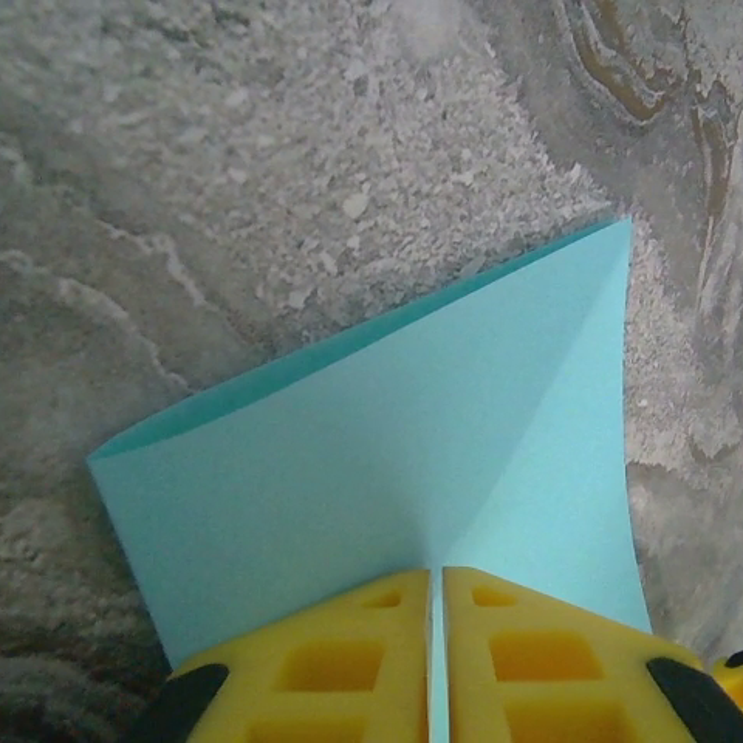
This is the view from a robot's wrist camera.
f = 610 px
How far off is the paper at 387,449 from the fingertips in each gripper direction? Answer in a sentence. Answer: Seen from the gripper's frame, the fingertips reach the paper at 387,449 by moving 0.006 metres to the left, 0.025 metres up and 0.003 metres forward.
